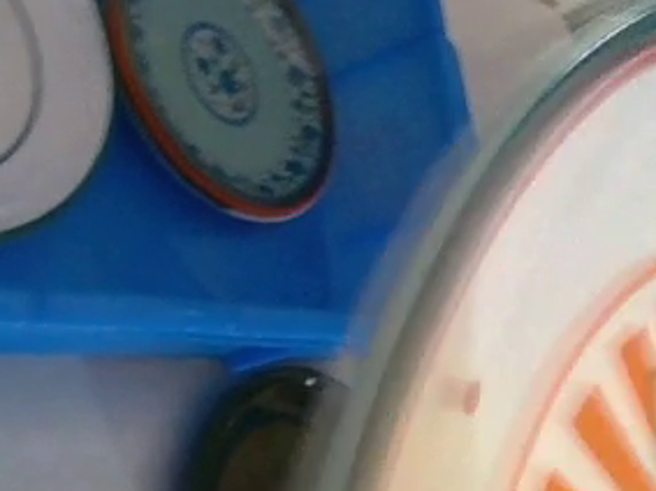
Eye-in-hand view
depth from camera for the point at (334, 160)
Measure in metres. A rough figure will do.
0.50

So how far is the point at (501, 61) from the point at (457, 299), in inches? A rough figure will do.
28

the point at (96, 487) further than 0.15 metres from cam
Yep

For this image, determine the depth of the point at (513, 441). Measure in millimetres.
93

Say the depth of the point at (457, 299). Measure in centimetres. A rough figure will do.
8

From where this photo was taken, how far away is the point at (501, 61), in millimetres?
766

